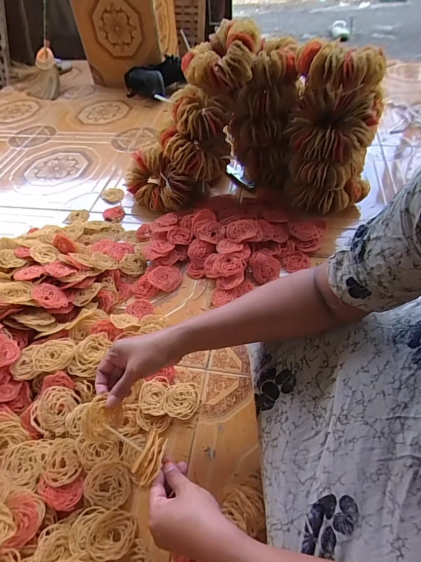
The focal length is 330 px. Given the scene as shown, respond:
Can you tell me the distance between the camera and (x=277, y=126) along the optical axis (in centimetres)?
76.9

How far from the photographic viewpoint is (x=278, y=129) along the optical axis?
30.60 inches

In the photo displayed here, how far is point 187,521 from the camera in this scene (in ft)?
1.134

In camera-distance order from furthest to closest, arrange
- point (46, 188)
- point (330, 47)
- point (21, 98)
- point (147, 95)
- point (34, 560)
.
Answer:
1. point (21, 98)
2. point (147, 95)
3. point (46, 188)
4. point (330, 47)
5. point (34, 560)

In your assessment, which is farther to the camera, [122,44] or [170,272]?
[122,44]

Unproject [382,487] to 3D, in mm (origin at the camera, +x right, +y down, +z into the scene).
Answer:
(186, 223, 358)

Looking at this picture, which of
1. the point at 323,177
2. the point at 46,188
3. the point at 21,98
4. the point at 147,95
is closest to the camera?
the point at 323,177

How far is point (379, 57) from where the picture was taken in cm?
61.0

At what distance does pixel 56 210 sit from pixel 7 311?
1.408 feet

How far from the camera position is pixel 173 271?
28.44 inches

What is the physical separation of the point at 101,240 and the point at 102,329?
270 millimetres

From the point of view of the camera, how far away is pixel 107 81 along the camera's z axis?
1.507m

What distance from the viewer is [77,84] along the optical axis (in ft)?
5.126

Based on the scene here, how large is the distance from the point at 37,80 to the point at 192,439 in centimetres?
174.3

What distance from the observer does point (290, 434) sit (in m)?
0.427

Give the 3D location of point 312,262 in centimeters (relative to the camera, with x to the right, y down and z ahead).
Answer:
(22.0, -3.9, 71.6)

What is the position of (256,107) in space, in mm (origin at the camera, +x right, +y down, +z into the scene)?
(98, -372, 712)

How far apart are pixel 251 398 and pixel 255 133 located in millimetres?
586

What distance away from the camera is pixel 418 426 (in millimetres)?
384

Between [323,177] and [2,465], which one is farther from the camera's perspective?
[323,177]

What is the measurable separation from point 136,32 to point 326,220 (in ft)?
3.639

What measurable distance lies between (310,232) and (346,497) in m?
0.522

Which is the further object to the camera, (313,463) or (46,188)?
(46,188)
